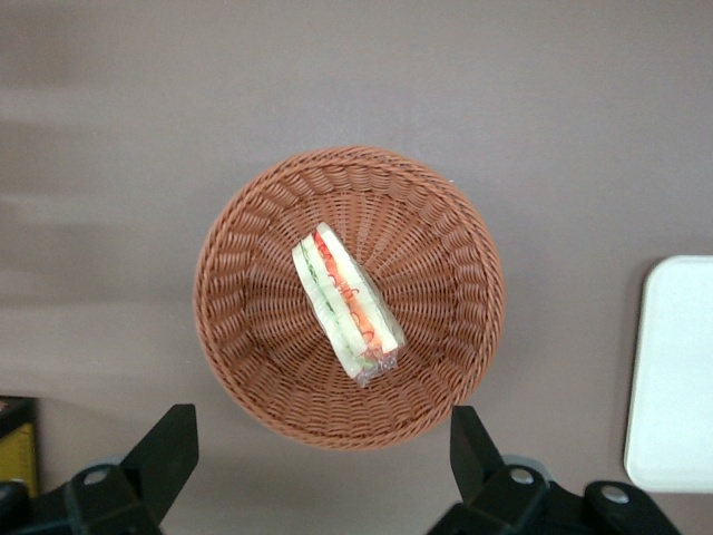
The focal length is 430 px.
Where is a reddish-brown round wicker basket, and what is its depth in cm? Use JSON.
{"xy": [240, 323], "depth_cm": 44.9}
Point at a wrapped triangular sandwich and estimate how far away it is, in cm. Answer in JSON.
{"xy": [344, 301], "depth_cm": 36.9}
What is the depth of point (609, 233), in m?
0.453
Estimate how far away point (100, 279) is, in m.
0.463
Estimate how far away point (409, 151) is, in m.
0.442
